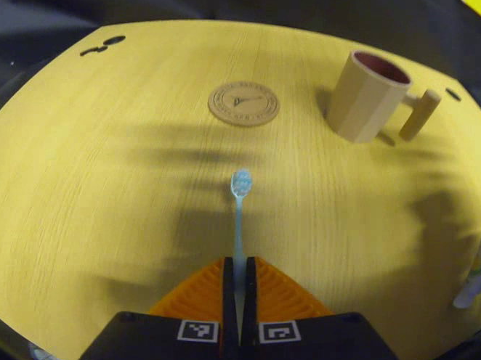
A grasp on the round coaster requires a jaw opening of about 9 centimeters.
The round coaster lies at roughly 29 centimeters from the camera.
The cup is at a depth of 18 centimeters.
